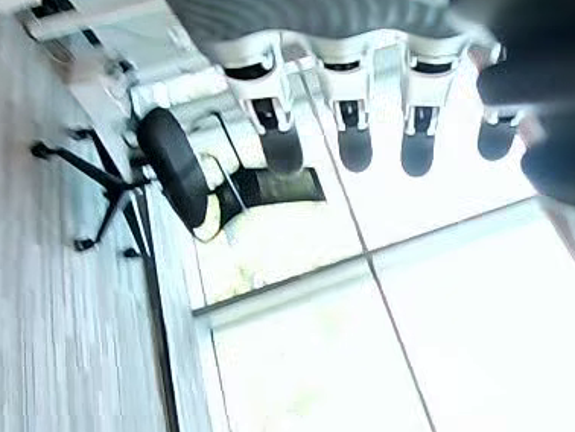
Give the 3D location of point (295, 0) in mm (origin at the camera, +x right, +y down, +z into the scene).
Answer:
(2, -38, 83)

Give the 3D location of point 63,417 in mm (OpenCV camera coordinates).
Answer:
(-614, 565, 1440)

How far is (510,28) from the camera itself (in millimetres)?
64

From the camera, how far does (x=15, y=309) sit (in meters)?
1.41

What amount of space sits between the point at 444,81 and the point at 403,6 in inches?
1.33

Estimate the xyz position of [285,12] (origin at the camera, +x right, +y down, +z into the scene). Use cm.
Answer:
(0.0, -3.7, 8.6)

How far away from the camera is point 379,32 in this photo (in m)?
0.10

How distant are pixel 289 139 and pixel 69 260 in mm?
1746

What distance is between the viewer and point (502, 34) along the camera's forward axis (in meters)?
0.07

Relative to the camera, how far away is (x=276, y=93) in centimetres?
14.2

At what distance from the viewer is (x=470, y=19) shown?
0.07 metres

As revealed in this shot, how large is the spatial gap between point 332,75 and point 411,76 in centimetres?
3.0

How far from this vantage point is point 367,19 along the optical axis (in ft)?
0.29

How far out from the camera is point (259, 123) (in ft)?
0.51

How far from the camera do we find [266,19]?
0.286 ft

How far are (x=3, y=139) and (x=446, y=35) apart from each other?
1791 mm
